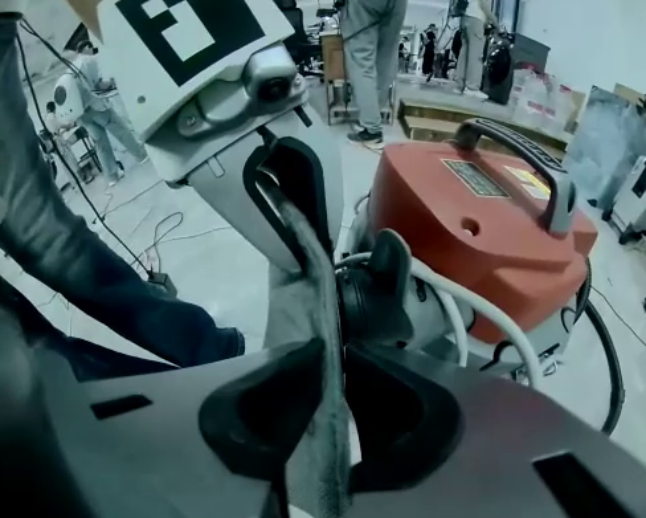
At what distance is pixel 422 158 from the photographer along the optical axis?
149 mm

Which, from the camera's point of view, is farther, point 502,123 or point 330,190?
point 502,123

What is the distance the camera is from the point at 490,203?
112 millimetres

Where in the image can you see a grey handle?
(538, 159)

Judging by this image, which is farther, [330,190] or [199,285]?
[199,285]

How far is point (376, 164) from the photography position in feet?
3.326

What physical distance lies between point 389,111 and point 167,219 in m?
1.815

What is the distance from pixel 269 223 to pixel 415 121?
1.751 m

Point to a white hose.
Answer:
(511, 330)

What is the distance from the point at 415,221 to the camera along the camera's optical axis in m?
0.121

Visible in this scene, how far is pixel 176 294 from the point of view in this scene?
634 mm

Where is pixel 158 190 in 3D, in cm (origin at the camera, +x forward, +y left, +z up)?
(113.2, 115.9, 45.7)

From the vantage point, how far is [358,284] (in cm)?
13.0

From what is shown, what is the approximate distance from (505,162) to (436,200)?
0.163 meters

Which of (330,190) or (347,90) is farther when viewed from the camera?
(347,90)

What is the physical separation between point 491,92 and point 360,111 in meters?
2.141

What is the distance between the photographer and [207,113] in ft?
0.267

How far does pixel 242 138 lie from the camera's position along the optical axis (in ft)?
0.339

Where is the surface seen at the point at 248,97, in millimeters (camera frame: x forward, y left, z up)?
(86, 42, 87)
